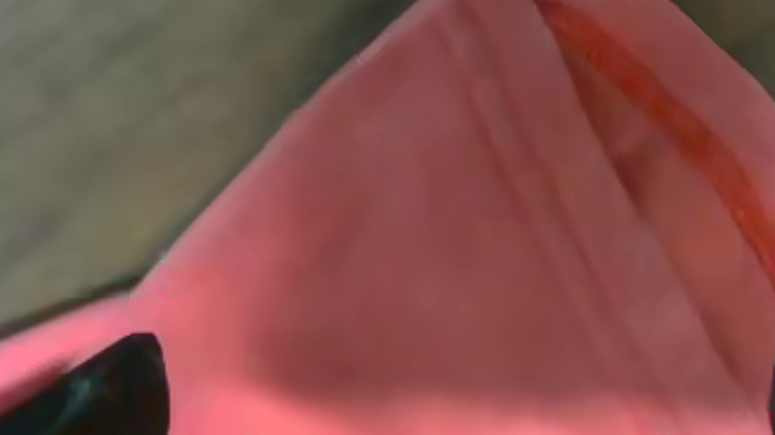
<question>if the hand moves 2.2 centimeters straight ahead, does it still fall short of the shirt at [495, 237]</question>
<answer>yes</answer>
